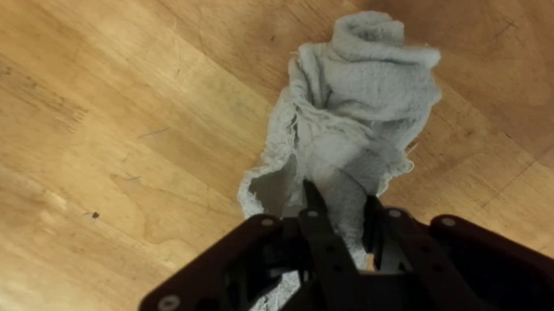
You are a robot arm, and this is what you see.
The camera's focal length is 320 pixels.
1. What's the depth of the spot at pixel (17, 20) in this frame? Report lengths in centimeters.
19.5 centimeters
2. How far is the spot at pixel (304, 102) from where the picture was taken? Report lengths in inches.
6.2 inches
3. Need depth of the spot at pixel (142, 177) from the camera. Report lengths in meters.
0.232 meters
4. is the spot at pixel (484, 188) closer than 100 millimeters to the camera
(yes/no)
no
